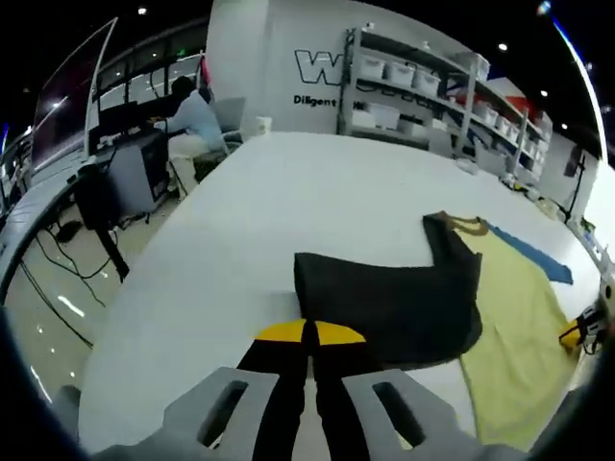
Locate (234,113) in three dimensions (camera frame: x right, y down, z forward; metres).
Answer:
(-0.750, -1.135, 1.661)

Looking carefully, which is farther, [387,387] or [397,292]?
[397,292]

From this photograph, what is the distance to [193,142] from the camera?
1.425 m

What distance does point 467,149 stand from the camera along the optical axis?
7.703ft

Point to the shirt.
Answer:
[509, 327]

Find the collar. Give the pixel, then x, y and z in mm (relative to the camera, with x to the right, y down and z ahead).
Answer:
[468,226], at (316, -8, 323)

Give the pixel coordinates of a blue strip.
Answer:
(533, 254)

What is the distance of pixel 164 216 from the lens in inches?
63.75

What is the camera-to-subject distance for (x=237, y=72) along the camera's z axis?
5.544 feet

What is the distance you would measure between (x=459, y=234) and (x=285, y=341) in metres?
0.351

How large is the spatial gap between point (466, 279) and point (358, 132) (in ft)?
8.214

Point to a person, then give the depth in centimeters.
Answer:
(192, 120), 138.6 centimeters

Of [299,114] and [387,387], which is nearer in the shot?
[387,387]

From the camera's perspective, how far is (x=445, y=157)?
3.188 feet

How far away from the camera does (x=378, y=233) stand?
0.936 feet

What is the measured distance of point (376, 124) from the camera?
1.994 m

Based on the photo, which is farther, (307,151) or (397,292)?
(307,151)

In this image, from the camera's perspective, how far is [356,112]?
1.778 meters

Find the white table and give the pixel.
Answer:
(240, 230)

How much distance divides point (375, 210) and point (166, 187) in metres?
2.200

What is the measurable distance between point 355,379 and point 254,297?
14.9cm

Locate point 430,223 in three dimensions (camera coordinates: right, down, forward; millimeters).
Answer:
(199, -11, 303)
